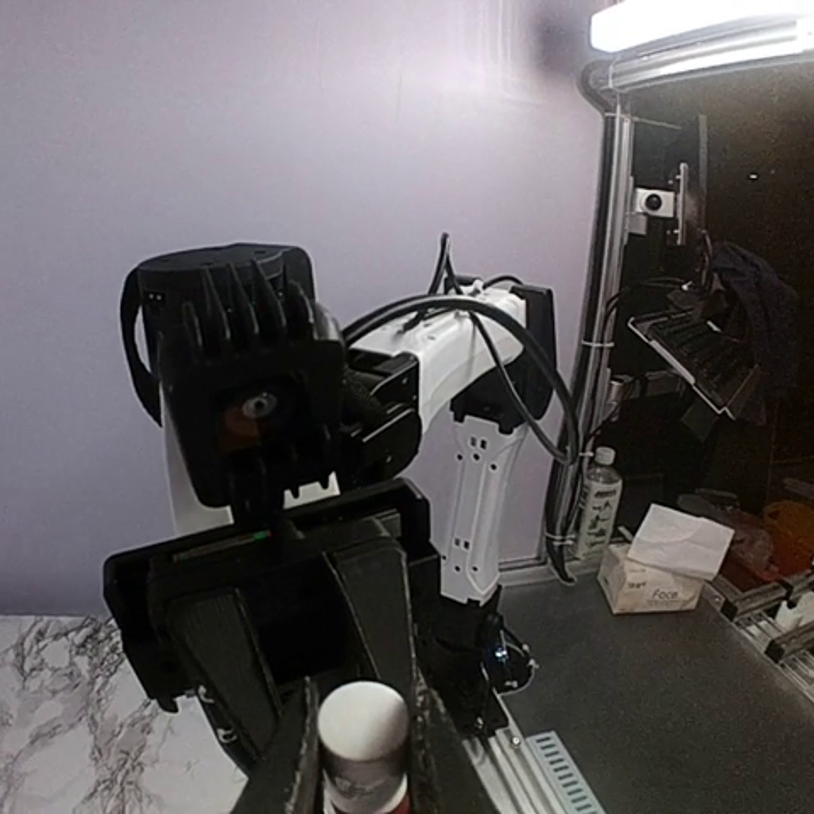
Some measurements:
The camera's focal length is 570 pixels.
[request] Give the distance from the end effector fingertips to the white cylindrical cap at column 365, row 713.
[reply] 8 millimetres.
